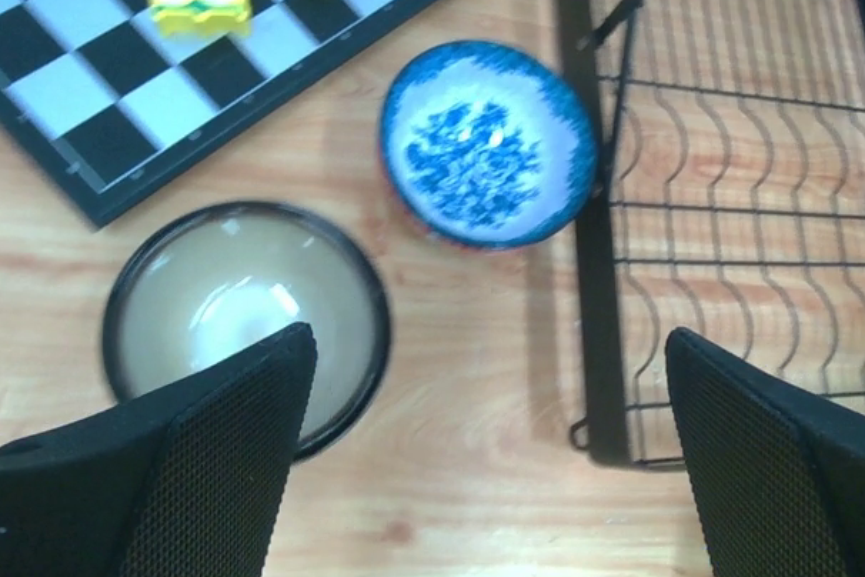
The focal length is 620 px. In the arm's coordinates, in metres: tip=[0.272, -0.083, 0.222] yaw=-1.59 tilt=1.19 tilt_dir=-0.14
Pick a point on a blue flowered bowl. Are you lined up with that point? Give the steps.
Blue flowered bowl: at (486, 130)
Spot straight below the gripper: (383, 399)
Offset right in the image ≈ 0.046 m
Offset up in the image ≈ 0.159 m
Image right, in the arm's axes = (cos(yaw), sin(yaw)) = (cos(-1.59), sin(-1.59)) = (-0.019, -1.000)
Image up, in the arm's axes = (-sin(yaw), cos(yaw)) = (1.000, -0.019)
Move = offset right × image right + offset up × image up = 0.046 × (-0.019, -1.000) + 0.159 × (1.000, -0.019) = (0.158, -0.049) m
New position = tip + move = (0.272, -0.083) + (0.158, -0.049) = (0.430, -0.132) m
Distance to move = √(0.158² + (-0.049)²) = 0.165 m
Lined up (within 0.02 m)? 0.165 ≥ 0.02, so no
